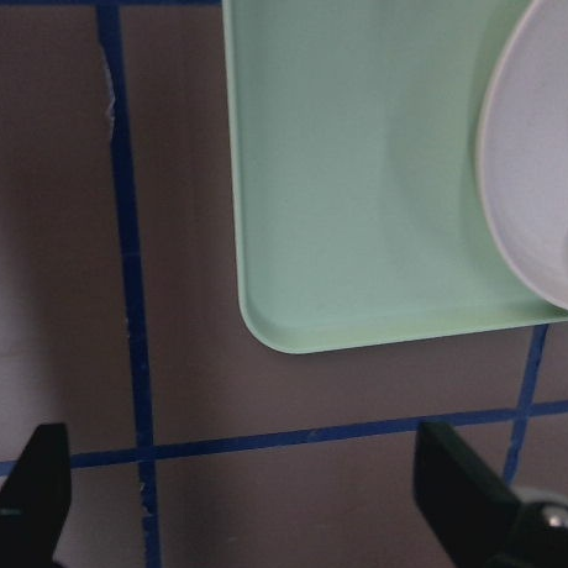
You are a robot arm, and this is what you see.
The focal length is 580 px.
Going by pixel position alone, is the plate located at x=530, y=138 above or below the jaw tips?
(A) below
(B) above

B

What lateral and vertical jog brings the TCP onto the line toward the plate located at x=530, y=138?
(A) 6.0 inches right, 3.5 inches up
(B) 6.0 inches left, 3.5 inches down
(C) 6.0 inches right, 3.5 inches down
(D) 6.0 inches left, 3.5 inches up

A

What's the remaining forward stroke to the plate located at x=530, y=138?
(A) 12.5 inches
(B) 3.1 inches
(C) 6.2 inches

C

